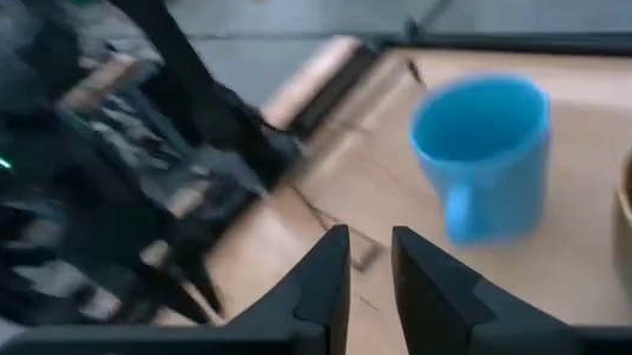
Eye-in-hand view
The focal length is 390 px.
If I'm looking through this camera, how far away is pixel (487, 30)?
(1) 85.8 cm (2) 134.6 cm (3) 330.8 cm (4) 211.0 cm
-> 4
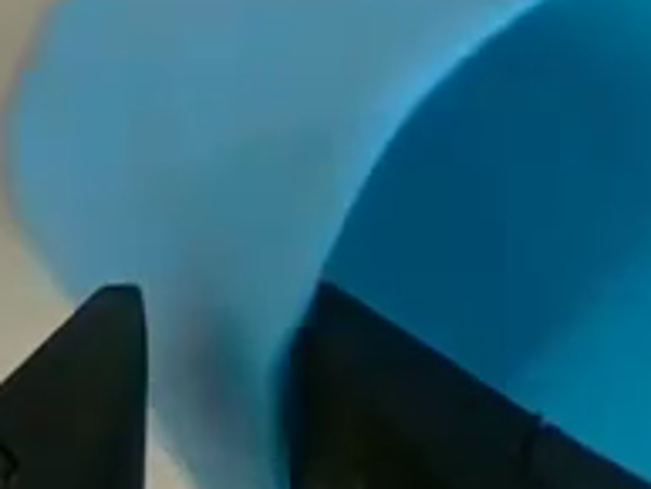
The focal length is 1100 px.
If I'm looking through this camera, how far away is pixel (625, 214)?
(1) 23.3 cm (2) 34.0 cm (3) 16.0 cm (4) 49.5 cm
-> 3
